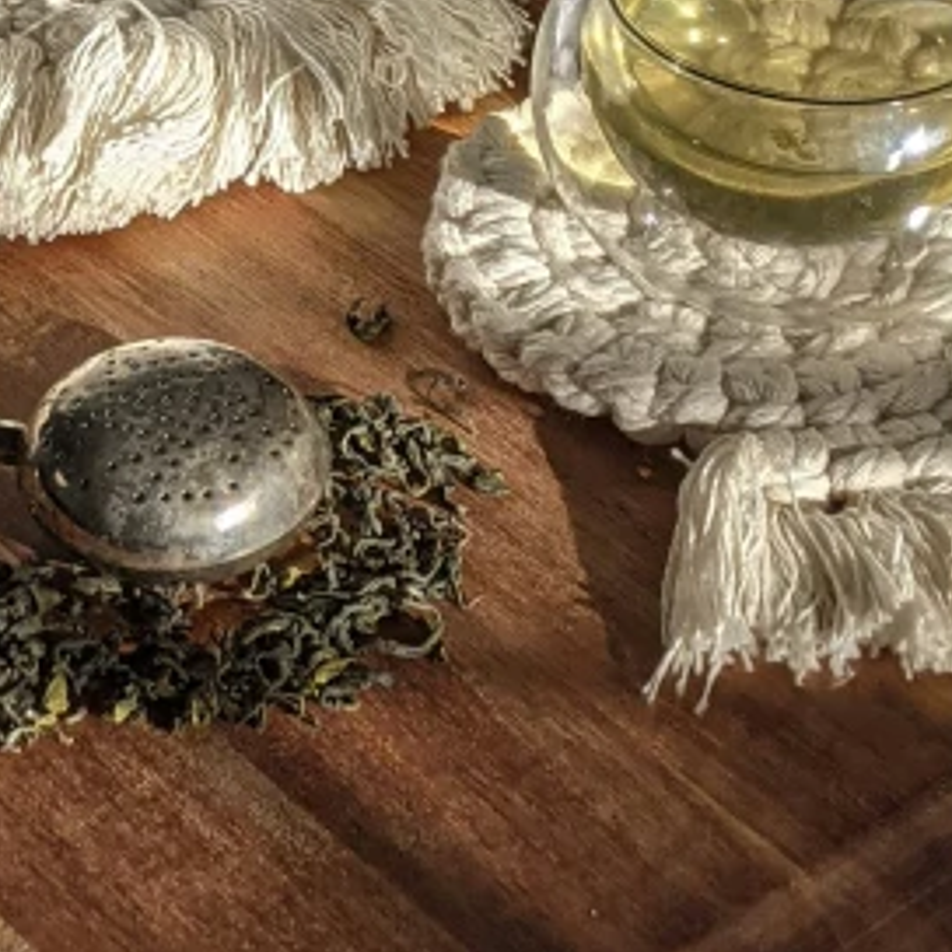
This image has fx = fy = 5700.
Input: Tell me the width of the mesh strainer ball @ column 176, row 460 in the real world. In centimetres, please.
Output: Probably around 4.7 centimetres.
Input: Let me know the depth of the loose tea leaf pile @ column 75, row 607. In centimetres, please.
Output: I'd estimate 88.9 centimetres.
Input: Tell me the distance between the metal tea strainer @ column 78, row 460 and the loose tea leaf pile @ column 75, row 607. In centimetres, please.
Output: 2.3 centimetres
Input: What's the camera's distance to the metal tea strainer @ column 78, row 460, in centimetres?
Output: About 89.5 centimetres from the camera.
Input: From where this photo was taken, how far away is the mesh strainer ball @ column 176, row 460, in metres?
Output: Roughly 0.891 metres.
